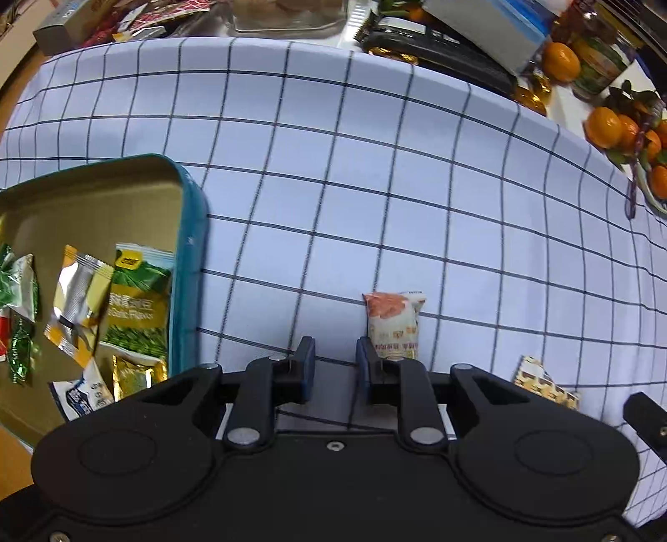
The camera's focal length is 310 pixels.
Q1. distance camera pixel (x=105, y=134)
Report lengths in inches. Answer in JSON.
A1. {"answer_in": 7}

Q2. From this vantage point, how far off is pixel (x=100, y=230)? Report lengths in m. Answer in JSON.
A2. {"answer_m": 0.17}

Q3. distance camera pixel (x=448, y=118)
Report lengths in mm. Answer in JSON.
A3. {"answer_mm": 178}

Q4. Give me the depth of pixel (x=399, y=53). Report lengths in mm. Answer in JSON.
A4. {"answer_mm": 194}

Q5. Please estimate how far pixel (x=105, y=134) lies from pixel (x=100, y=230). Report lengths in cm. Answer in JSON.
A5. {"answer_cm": 8}

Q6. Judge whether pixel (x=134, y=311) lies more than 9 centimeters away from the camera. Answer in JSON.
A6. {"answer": true}

